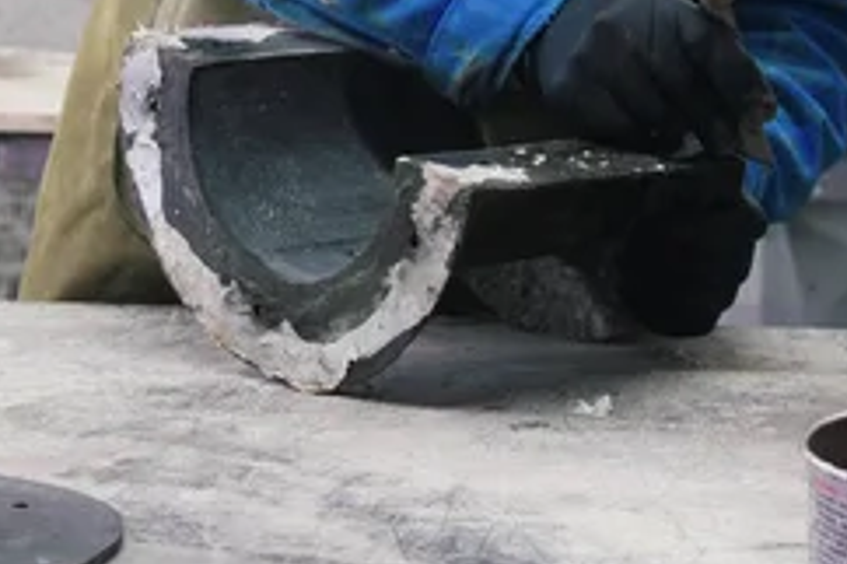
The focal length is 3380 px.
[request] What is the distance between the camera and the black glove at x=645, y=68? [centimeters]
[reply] 173.0 centimeters
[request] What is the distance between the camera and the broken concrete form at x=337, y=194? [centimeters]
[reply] 193.8 centimeters
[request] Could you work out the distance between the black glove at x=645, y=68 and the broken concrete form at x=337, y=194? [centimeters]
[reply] 26.6 centimeters
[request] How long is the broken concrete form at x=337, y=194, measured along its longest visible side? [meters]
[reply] 0.328 meters
